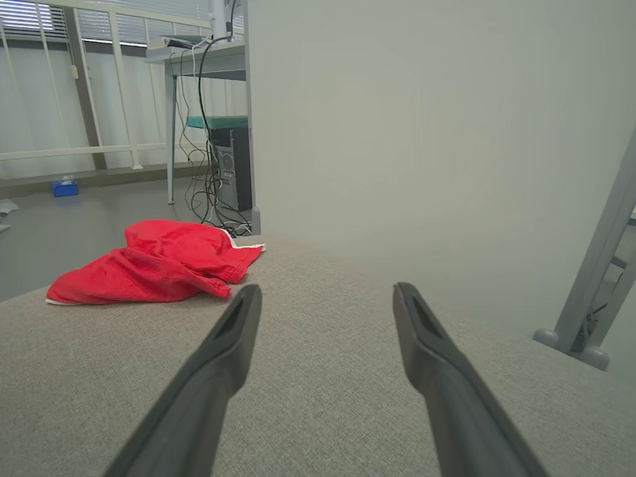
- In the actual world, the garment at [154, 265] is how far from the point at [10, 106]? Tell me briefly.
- About 218.2 cm apart.
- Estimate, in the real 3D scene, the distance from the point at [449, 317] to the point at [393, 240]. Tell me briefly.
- 40.6 cm
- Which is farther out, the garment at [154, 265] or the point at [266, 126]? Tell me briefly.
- Looks like the point at [266, 126].
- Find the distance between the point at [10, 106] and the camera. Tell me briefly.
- I'd say 176.9 cm.
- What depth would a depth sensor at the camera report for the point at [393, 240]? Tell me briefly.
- Its depth is about 76.0 cm.
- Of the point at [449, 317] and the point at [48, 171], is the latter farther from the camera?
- yes
